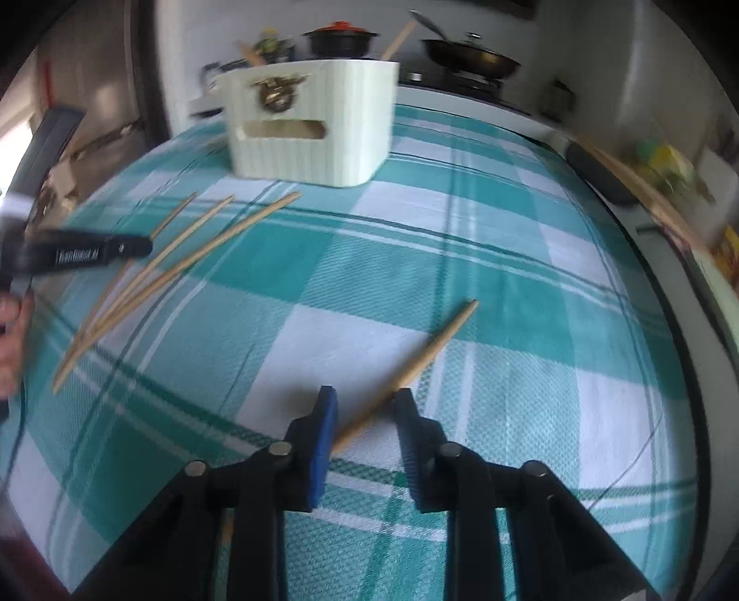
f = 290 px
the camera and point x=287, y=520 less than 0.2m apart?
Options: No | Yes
Yes
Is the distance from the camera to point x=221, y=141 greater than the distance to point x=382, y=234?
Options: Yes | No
Yes
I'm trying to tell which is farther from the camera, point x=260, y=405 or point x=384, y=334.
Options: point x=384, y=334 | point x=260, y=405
point x=384, y=334
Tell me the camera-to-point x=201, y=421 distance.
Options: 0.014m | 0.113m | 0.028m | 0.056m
0.113m
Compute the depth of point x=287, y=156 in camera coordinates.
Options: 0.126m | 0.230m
0.230m
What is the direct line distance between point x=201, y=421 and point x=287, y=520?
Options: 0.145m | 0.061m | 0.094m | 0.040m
0.061m
